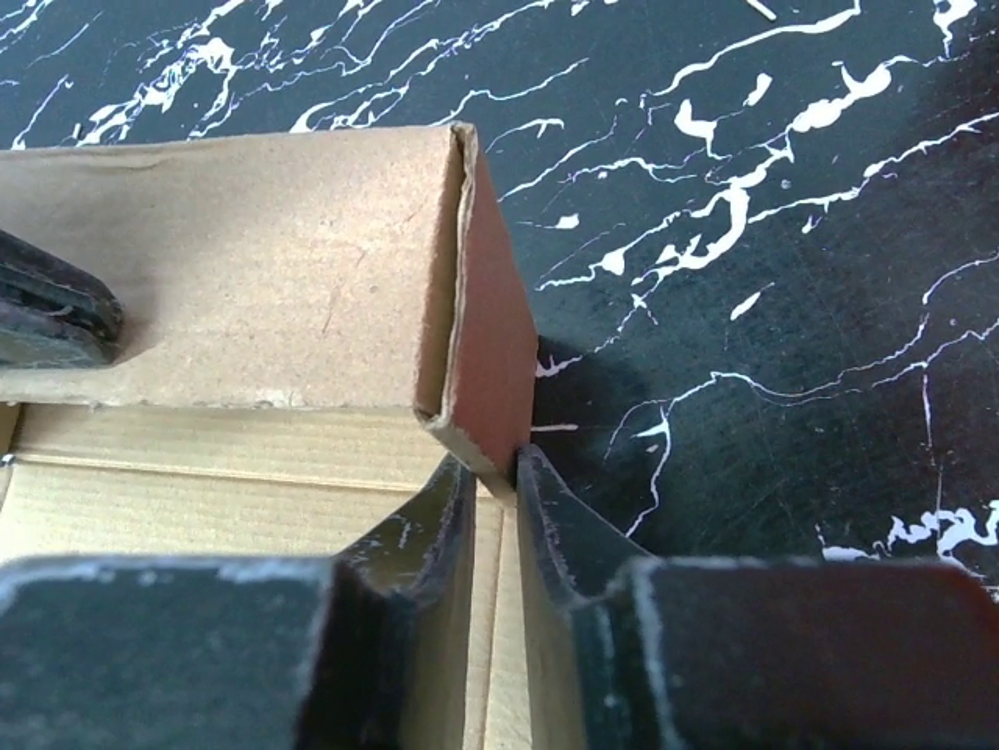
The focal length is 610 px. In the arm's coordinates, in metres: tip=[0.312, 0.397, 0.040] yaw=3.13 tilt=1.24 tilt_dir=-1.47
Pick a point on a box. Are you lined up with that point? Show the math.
Box: pixel (317, 285)
Going straight down, the gripper lands at: (498, 461)
Gap right in the image ≈ -0.007 m
Gap up in the image ≈ 0.016 m
Image right, in the arm's axes = (cos(yaw), sin(yaw)) = (cos(3.13), sin(3.13)) = (-1.000, 0.012)
Image up, in the arm's axes = (-sin(yaw), cos(yaw)) = (-0.012, -1.000)
Move = gap right × image right + gap up × image up = -0.007 × (-1.000, 0.012) + 0.016 × (-0.012, -1.000) = (0.007, -0.016) m
Goal = tip + move = (0.312, 0.397) + (0.007, -0.016) = (0.319, 0.381) m
Length of the move = √(0.007² + (-0.016)²) = 0.017 m
Lined up (within 0.02 m)? 0.017 < 0.02, so yes
